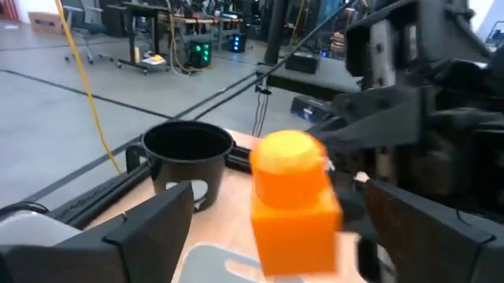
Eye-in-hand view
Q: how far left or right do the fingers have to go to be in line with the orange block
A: Right: 0.6 centimetres.
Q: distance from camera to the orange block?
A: ~9.4 centimetres.
